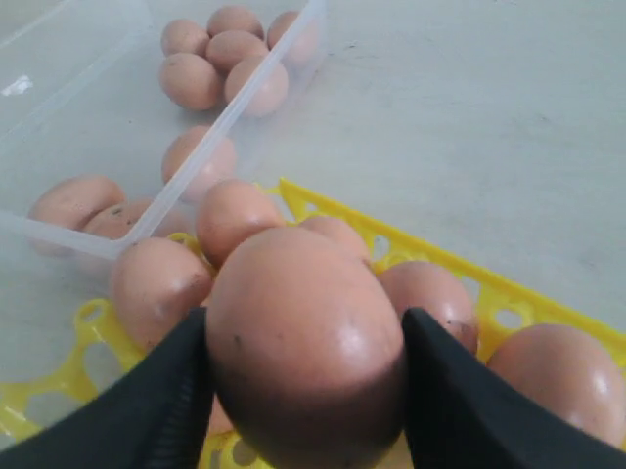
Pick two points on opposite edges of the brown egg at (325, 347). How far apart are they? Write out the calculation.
Physical span ≈ 3.8 cm
Edge pixels: (208, 347), (403, 347)
Span in pixels = 403 − 208 = 195 px
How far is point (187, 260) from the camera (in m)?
0.20
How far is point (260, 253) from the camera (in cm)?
9.6
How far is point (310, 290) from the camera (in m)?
0.09
